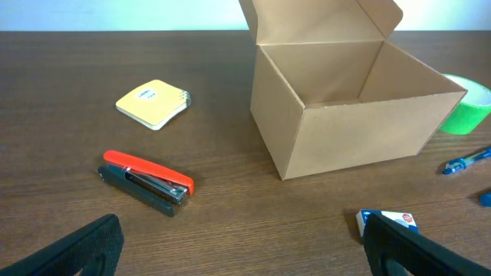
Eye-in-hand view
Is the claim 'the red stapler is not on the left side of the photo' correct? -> No.
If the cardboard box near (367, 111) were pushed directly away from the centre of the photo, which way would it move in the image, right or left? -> Right.
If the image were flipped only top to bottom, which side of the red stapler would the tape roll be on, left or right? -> Right.
